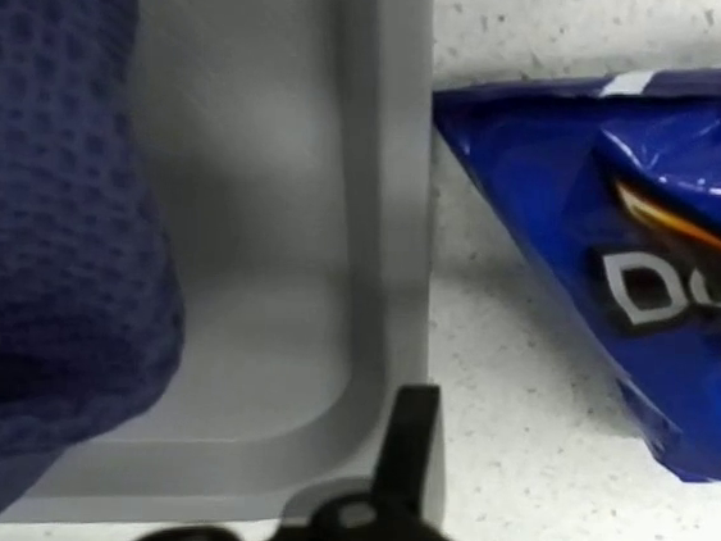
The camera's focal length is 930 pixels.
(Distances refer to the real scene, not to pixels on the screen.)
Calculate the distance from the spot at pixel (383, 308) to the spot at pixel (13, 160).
roughly 10.2 centimeters
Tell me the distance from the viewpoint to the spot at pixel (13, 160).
roughly 15.6 centimeters
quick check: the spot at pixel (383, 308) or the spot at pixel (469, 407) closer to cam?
the spot at pixel (383, 308)
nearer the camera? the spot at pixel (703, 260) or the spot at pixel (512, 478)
the spot at pixel (703, 260)
